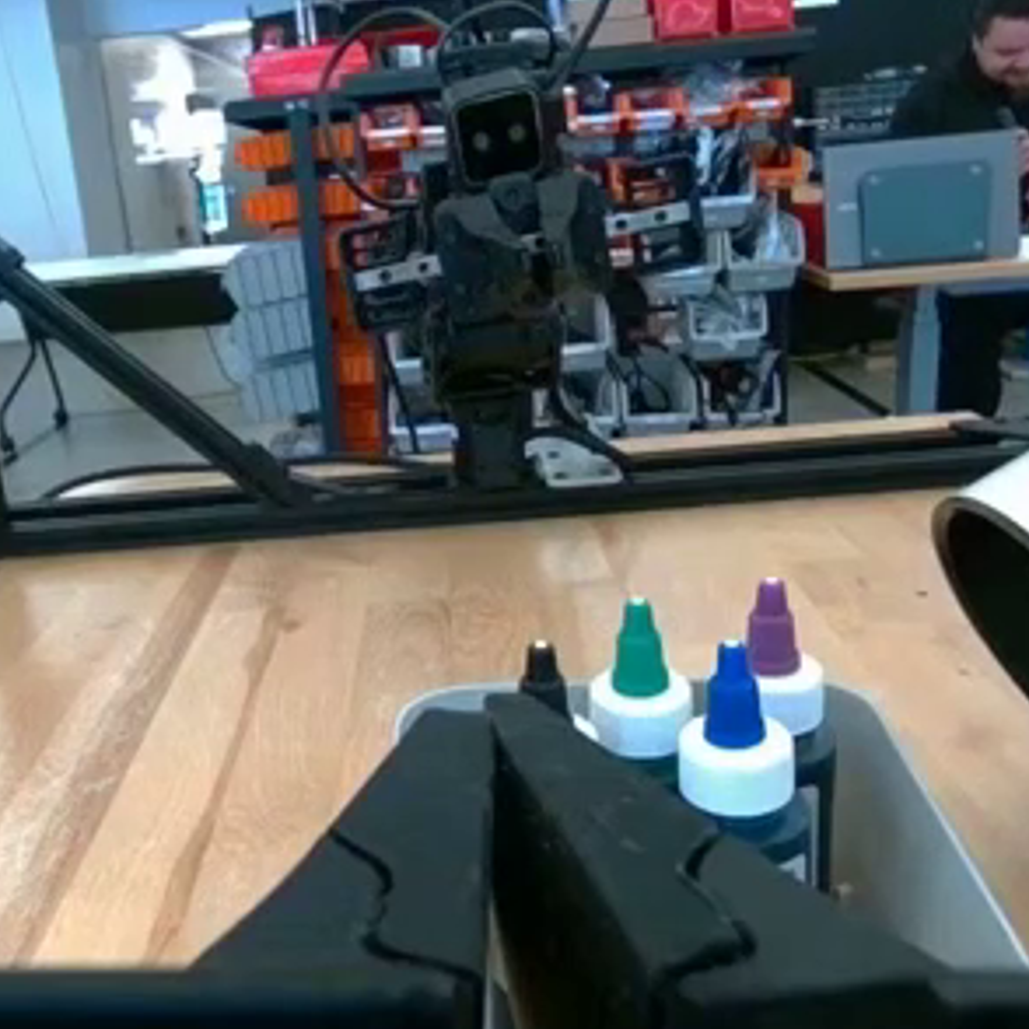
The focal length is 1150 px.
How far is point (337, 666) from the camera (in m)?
0.566
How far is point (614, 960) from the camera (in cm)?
6.7
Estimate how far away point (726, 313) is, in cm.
217.8
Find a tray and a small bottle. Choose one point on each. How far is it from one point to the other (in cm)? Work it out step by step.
Tray: at (908, 880), depth ≈ 29.5 cm
Small bottle: at (736, 747), depth ≈ 29.0 cm
Gap in the image plane ≈ 5.8 cm
Depth gap = 29.5 - 29.0 = 0.5 cm
Straight-line distance = sqrt(gap in the image plane^2 + depth gap^2) = sqrt(5.8^2 + 0.5^2) = 5.8 cm
